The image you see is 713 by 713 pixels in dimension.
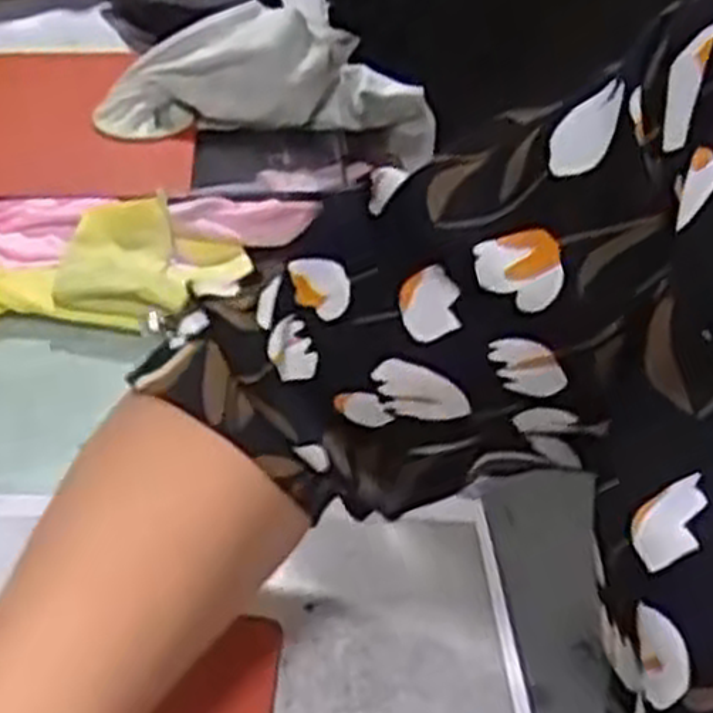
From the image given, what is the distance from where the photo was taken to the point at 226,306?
342mm

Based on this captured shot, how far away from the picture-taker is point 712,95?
220 mm

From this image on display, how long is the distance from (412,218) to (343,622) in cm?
17.1

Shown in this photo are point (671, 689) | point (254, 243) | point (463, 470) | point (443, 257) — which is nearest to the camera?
point (671, 689)

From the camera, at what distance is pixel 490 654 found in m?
0.39

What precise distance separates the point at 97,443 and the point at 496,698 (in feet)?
0.54

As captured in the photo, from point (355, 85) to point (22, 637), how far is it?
1.585 ft

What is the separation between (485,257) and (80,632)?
0.15 meters

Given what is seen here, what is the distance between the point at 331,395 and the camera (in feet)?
1.06

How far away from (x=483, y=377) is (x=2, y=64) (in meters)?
0.61

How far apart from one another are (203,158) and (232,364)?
0.36m

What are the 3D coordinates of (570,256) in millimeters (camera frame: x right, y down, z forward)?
(50, -23, 266)

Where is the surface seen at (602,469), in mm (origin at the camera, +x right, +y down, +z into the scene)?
(55, 26, 249)

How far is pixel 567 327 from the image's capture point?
0.884 feet

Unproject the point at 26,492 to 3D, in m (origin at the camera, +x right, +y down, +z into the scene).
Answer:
(-0.142, 0.058, 0.457)

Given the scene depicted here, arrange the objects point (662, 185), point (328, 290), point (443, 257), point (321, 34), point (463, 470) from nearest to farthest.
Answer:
point (662, 185) → point (443, 257) → point (328, 290) → point (463, 470) → point (321, 34)

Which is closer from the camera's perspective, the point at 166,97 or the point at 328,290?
the point at 328,290

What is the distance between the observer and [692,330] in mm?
228

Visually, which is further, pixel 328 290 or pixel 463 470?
pixel 463 470

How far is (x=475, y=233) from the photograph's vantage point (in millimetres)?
287

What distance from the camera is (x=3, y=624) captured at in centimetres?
29.3

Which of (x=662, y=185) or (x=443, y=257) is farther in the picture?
(x=443, y=257)

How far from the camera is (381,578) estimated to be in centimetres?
42.5
